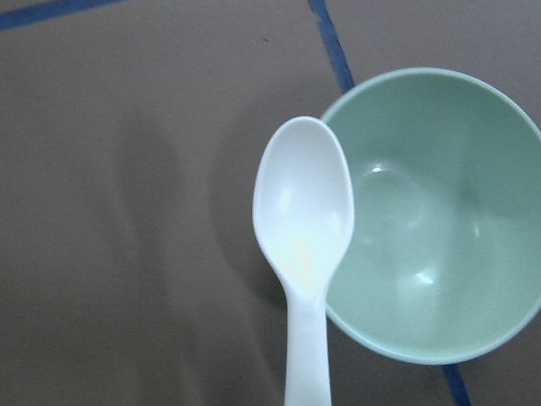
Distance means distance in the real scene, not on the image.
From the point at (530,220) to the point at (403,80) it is ten centimetres.
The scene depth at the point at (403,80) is twenty-one centimetres.
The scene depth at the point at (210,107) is twenty-five centimetres.
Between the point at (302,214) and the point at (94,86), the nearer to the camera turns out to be the point at (302,214).
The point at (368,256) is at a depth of twenty-five centimetres.
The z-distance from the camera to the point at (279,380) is twenty-four centimetres.
